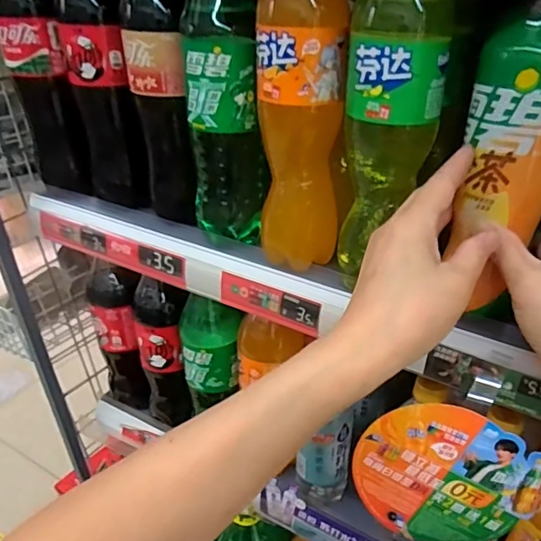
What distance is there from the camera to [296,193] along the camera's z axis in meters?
0.429

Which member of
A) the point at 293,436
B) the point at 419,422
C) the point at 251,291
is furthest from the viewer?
the point at 251,291

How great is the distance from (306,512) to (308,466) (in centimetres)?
6.7

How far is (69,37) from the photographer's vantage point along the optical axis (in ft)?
1.628

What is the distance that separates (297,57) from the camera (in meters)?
0.371

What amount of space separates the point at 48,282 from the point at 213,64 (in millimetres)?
407

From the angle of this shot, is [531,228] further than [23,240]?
No

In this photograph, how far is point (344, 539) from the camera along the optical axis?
1.792ft

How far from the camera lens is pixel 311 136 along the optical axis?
411mm

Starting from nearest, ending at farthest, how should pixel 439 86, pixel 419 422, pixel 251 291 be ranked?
pixel 419 422, pixel 439 86, pixel 251 291

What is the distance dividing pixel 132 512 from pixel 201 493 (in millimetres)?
30

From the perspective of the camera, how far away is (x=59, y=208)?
0.576 m

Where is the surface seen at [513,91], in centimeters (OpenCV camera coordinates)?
(14.0, -10.0, 30.8)

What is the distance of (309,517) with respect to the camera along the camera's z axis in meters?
0.569

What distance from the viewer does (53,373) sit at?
0.724 metres

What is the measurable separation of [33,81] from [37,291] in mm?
255

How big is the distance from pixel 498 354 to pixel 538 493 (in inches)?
3.50

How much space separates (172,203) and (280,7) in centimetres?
20.6

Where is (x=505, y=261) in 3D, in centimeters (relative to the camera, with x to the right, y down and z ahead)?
(14.3, -0.4, 31.1)

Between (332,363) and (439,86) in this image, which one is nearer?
(332,363)

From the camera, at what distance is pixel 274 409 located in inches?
9.66

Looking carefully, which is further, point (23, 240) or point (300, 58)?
point (23, 240)

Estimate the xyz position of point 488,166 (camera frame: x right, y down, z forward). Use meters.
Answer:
(0.135, -0.062, 0.327)
